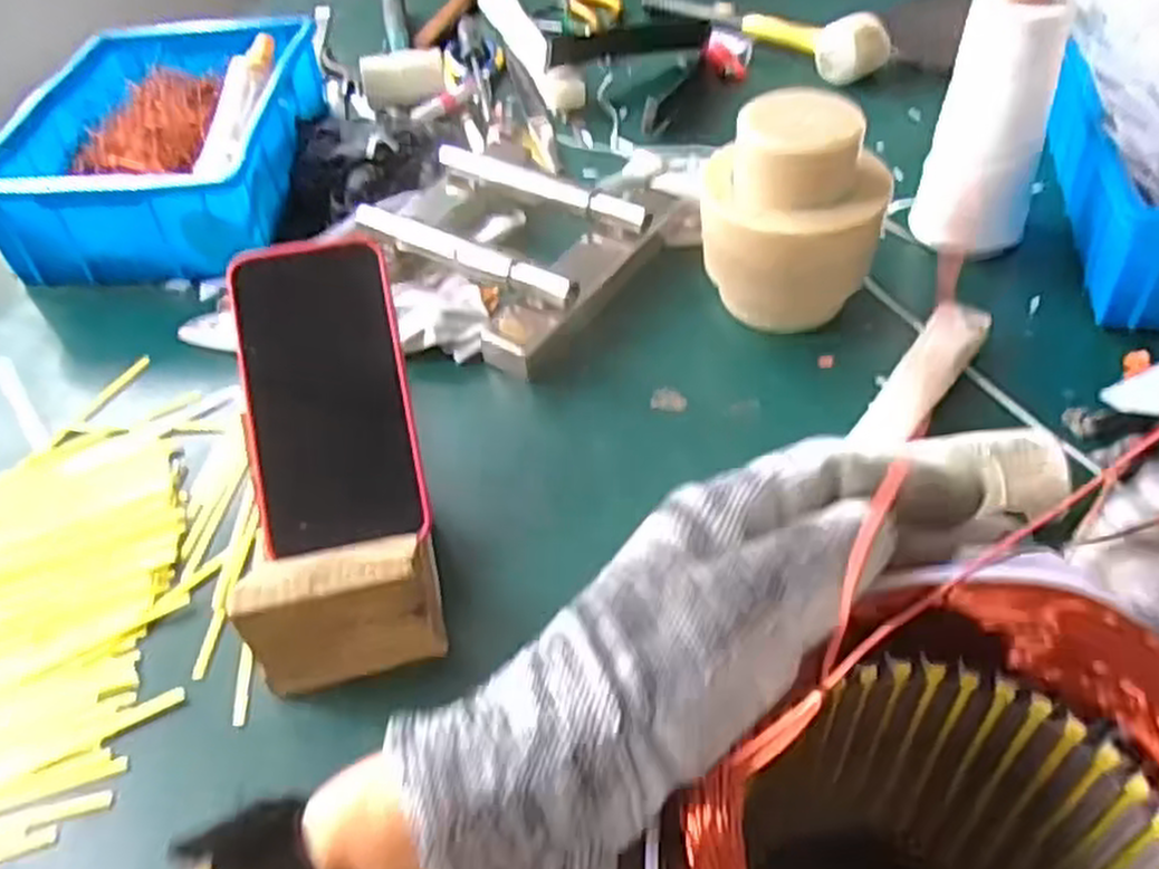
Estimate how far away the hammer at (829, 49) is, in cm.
83.1
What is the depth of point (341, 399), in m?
0.46
